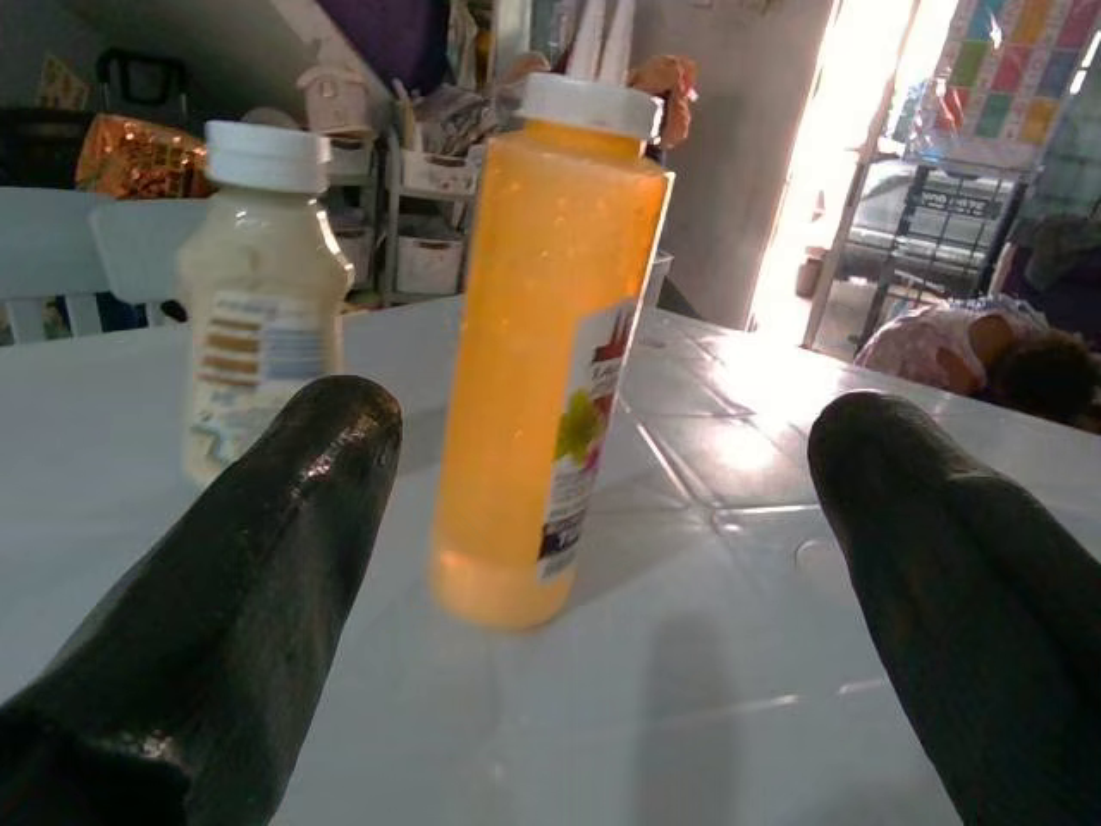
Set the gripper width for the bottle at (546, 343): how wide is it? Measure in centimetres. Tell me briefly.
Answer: Probably around 4.8 cm.
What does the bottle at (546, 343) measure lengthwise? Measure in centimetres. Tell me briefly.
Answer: About 16.6 cm.
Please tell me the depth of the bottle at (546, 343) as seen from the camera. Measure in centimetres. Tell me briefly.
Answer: Roughly 19.0 cm.
